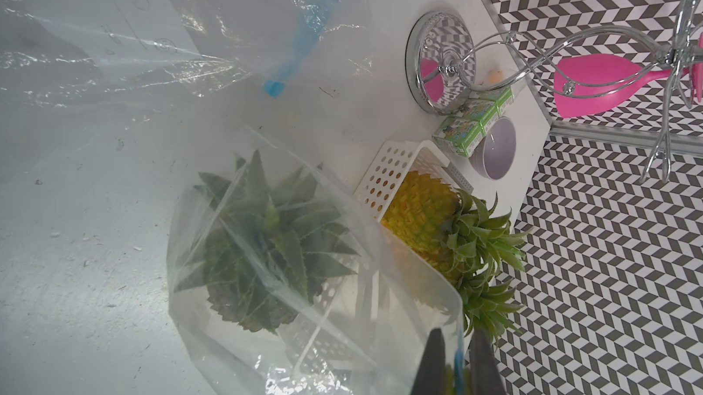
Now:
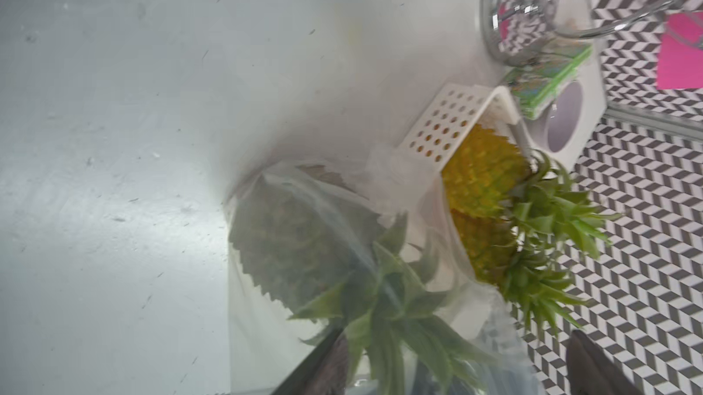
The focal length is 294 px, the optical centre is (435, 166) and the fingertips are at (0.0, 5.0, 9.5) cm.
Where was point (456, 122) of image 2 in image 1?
[392, 175]
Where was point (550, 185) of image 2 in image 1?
[469, 218]
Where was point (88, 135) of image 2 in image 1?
[83, 243]
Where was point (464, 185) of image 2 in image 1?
[405, 226]
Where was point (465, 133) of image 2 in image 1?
[399, 184]
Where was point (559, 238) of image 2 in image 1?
[488, 259]
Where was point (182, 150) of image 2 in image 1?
[159, 240]
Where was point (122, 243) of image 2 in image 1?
[114, 325]
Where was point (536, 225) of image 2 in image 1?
[463, 251]
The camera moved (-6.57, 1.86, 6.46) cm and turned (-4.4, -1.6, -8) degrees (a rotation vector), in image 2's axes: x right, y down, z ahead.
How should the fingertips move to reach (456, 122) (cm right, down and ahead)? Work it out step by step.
Match in image 1: (392, 175)
Lens distortion: small
With the camera's turn undone = (392, 175) rotated by (4.4, 1.6, 8) degrees = (401, 147)
Disparity in x = 401 - 456 = -55 px
Pixels from centre = 401 - 435 = -34 px
Depth = (focal length · move right - pixels from centre · move ahead) / disparity = (294 · (-6.57) - (-34) · 6.46) / (-55) = (-1931.58 - (-219.64)) / (-55) = -1711.94 / (-55) = 31.1 cm
Right of the camera ≈ 2.2 cm
Down from the camera ≈ -4.4 cm
From the fingertips = (right, down, depth) - fingertips = (2.2, -4.4, 31.1) - (0.0, 5.0, 9.5) = (2.2, -9.4, 21.6) cm
If I closed now, would that point be between the fingertips? no
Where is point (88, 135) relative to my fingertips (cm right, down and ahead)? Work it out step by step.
Match in image 1: (83, 243)
Lens distortion: small, but non-square pixels can throw off triangulation
Depth by eye ≈ 18.9 cm
Right of the camera ≈ -22.5 cm
Down from the camera ≈ -2.0 cm
From the fingertips = (right, down, depth) - fingertips = (-22.5, -2.0, 18.9) - (0.0, 5.0, 9.5) = (-22.5, -7.0, 9.4) cm
If I closed now, would that point be between the fingertips? no
